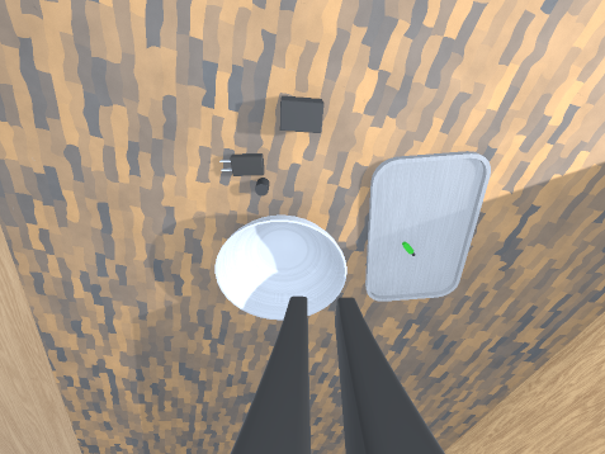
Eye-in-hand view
The plug at (245,164) and the cap at (261,187) sit about 3.8 cm from each other.
In this image, the depth of the block at (301,114) is roughly 35.1 cm.
For the bowl at (280,266) versus point (504,109), closer to the camera is point (504,109).
The estimated depth of the plug at (245,164) from the camera is 40.2 cm.
